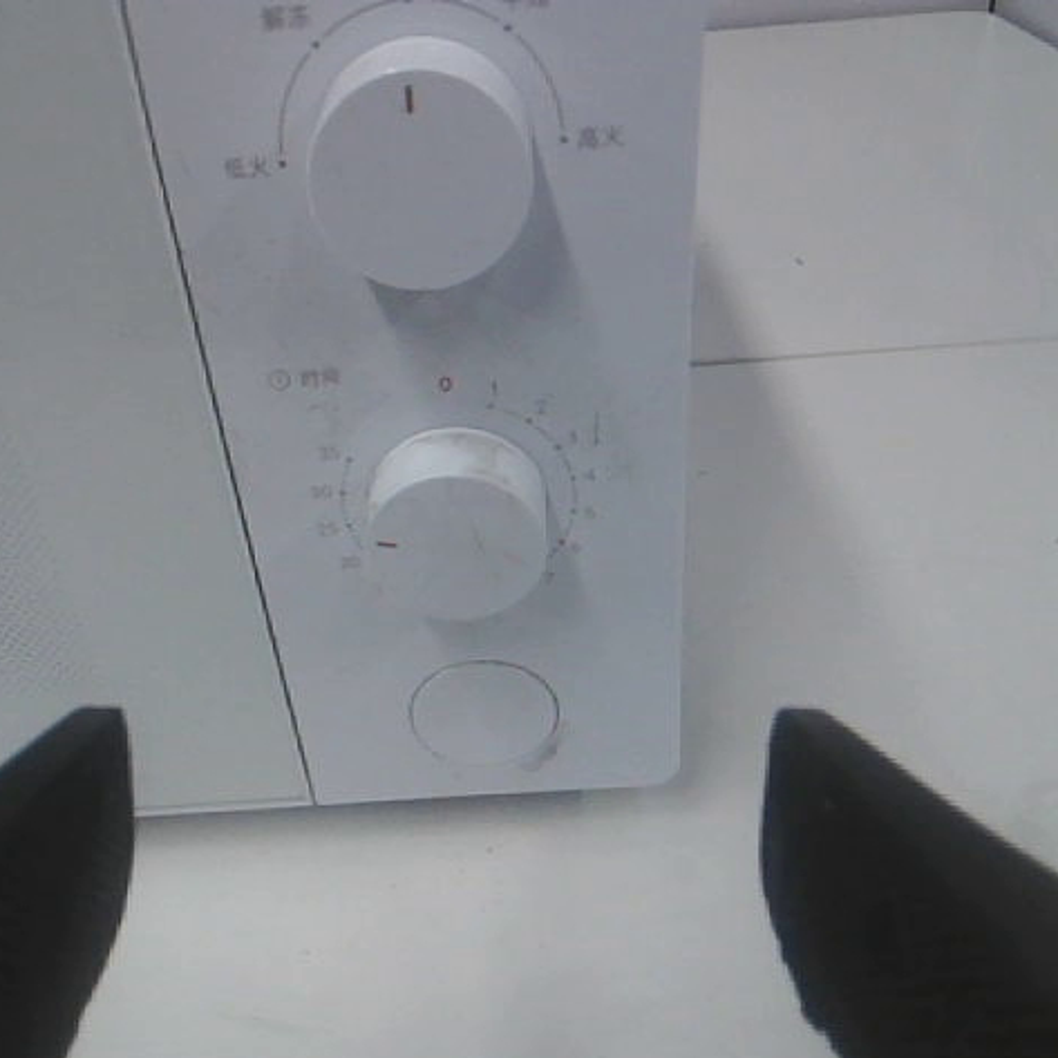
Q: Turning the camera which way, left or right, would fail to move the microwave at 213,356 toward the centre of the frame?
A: right
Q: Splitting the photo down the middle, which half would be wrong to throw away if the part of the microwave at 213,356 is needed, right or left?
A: left
